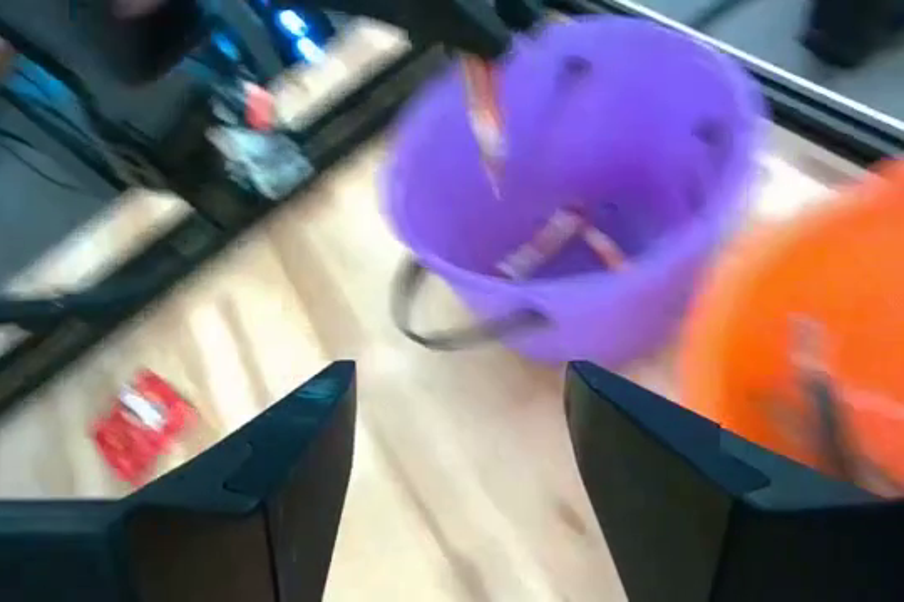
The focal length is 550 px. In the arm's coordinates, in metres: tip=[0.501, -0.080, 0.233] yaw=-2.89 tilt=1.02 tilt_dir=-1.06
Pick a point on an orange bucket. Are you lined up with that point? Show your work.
Orange bucket: at (842, 333)
Spot straight below the gripper: (611, 563)
Error right in the picture ≈ 0.122 m
Error up in the picture ≈ 0.078 m
Picture right, in the arm's axes = (cos(yaw), sin(yaw)) = (cos(-2.89), sin(-2.89)) = (-0.969, -0.249)
Picture up, in the arm's axes = (-sin(yaw), cos(yaw)) = (0.249, -0.969)
Move = error right × picture right + error up × picture up = 0.122 × (-0.969, -0.249) + 0.078 × (0.249, -0.969) = (-0.099, -0.106) m
Goal = tip + move = (0.501, -0.080) + (-0.099, -0.106) = (0.402, -0.186) m
Length of the move = √((-0.099)² + (-0.106)²) = 0.145 m
Lined up (within 0.02 m)? 0.145 ≥ 0.02, so no
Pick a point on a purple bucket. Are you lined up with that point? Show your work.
Purple bucket: at (576, 168)
Spot straight below the gripper: (611, 563)
Error right in the picture ≈ 0.027 m (measured parallel to the ground, though from here the point appears left of the landing spot)
Error up in the picture ≈ 0.238 m
Picture right, in the arm's axes = (cos(yaw), sin(yaw)) = (cos(-2.89), sin(-2.89)) = (-0.969, -0.249)
Picture up, in the arm's axes = (-sin(yaw), cos(yaw)) = (0.249, -0.969)
Move = error right × picture right + error up × picture up = 0.027 × (-0.969, -0.249) + 0.238 × (0.249, -0.969) = (0.033, -0.237) m
Goal = tip + move = (0.501, -0.080) + (0.033, -0.237) = (0.534, -0.317) m
Length of the move = √(0.033² + (-0.237)²) = 0.239 m
Lined up (within 0.02 m)? 0.239 ≥ 0.02, so no
